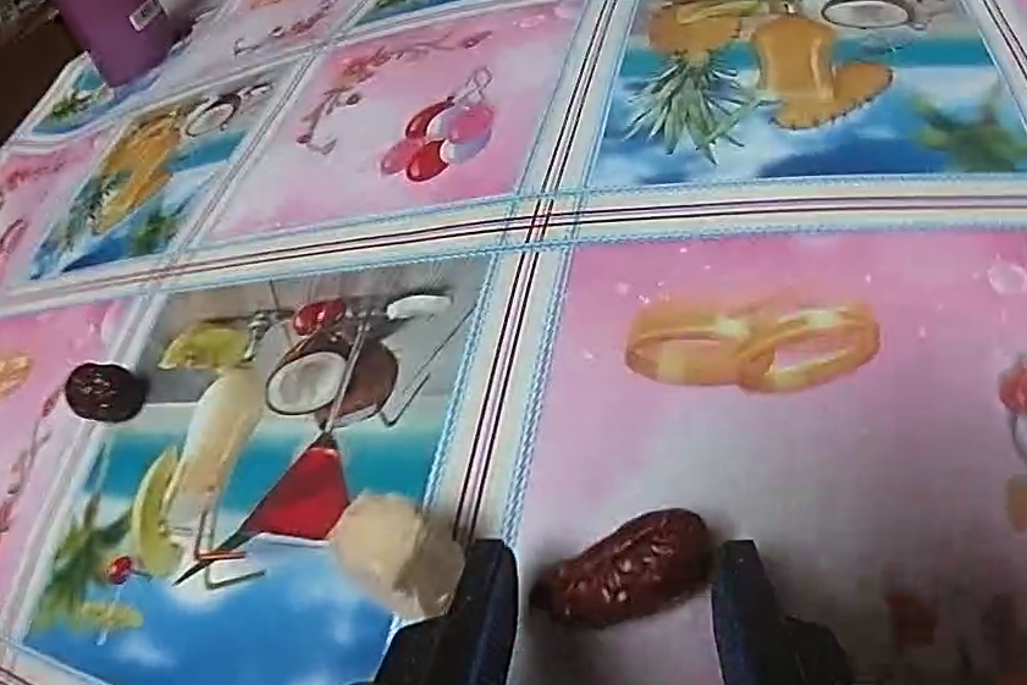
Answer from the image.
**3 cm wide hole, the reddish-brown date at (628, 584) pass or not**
yes

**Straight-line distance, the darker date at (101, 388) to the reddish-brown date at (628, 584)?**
around 16.9 cm

